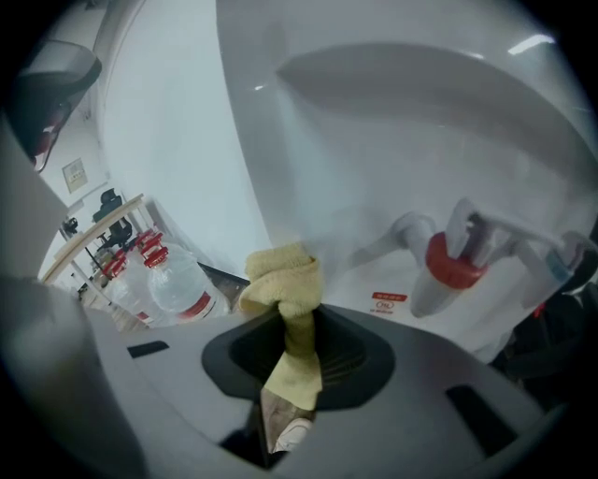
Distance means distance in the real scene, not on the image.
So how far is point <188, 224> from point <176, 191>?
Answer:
Approx. 209 mm.
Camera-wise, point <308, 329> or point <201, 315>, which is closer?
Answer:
Point <308, 329>.
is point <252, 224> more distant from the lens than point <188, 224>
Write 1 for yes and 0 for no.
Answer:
0
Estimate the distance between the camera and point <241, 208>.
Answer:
Approx. 457 mm.
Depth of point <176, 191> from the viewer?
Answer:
Approx. 556 mm.
